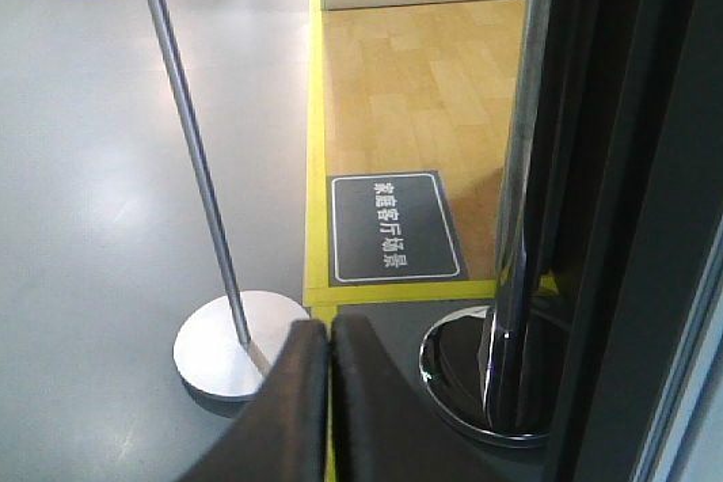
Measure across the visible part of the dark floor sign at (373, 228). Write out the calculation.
Actual size ≈ 29.0 cm
Opposite edges: (330, 231), (451, 225)
Size in the image = √((451 - 330)² + (231 - 225)²) = 121 px
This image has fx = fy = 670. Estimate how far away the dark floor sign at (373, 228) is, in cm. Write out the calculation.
Distance from the camera = focal length · actual size / size in the image = 670 · 29.0 / 121 = 160.6 cm
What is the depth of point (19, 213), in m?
1.755
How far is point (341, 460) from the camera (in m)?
0.101
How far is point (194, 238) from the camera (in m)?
1.613
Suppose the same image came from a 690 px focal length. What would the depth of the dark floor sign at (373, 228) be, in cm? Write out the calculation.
Distance from the camera = focal length · actual size / size in the image = 690 · 29.0 / 121 = 165.4 cm
